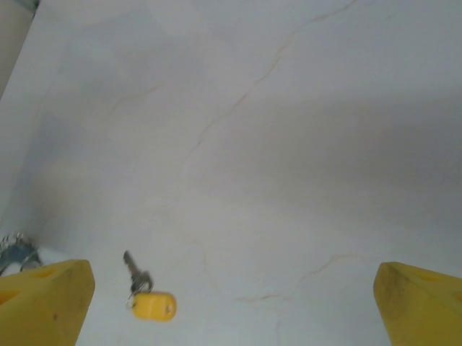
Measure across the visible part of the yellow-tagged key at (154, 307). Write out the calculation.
Real span: about 2.3 cm
Edges: (154, 292), (154, 319)
Apparent span = 319 - 292 = 27 px
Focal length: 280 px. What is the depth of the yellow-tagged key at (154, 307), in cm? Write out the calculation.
Distance from the camera = focal length * real span / apparent span = 280 * 2.3 / 27 = 23.9 cm
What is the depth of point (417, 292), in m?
0.074
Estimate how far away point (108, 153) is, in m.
0.355
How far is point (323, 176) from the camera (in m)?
0.216
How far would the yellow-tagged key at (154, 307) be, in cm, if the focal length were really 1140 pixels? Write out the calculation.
Distance from the camera = focal length * real span / apparent span = 1140 * 2.3 / 27 = 97.1 cm
